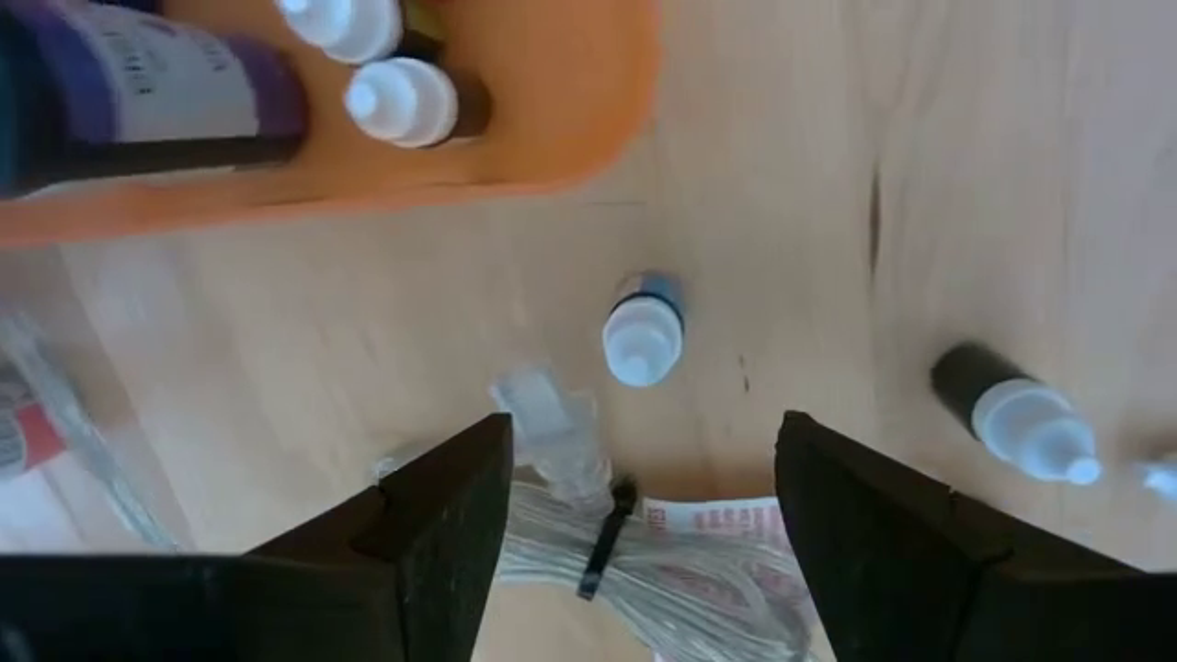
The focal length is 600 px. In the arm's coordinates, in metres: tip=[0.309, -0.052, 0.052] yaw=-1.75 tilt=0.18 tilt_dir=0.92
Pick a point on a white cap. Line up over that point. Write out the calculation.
White cap: pixel (644, 339)
Going straight down, the gripper lands at: (665, 349)
Gap right in the picture ≈ -0.003 m
Gap up in the picture ≈ 0.015 m
Picture right, in the arm's axes = (cos(yaw), sin(yaw)) = (cos(-1.75), sin(-1.75)) = (-0.178, -0.984)
Picture up, in the arm's axes = (-sin(yaw), cos(yaw)) = (0.984, -0.178)
Move = gap right · picture right + gap up · picture up = -0.003 · (-0.178, -0.984) + 0.015 · (0.984, -0.178) = (0.015, 0.000) m
New position = tip + move = (0.309, -0.052) + (0.015, 0.000) = (0.324, -0.052) m
Length of the move = √(0.015² + 0.000²) = 0.015 m
Lined up already (within 0.02 m)? 0.015 < 0.02, so yes
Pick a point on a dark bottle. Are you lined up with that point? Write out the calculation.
Dark bottle: pixel (1016, 412)
Going straight down, the gripper lands at: (665, 349)
Gap right in the picture ≈ 0.078 m
Gap up in the picture ≈ -0.003 m
Picture right, in the arm's axes = (cos(yaw), sin(yaw)) = (cos(-1.75), sin(-1.75)) = (-0.178, -0.984)
Picture up, in the arm's axes = (-sin(yaw), cos(yaw)) = (0.984, -0.178)
Move = gap right · picture right + gap up · picture up = 0.078 · (-0.178, -0.984) + (-0.003) · (0.984, -0.178) = (-0.017, -0.076) m
New position = tip + move = (0.309, -0.052) + (-0.017, -0.076) = (0.292, -0.128) m
Length of the move = √((-0.017)² + (-0.076)²) = 0.078 m
Lined up (within 0.02 m)? 0.078 ≥ 0.02, so no
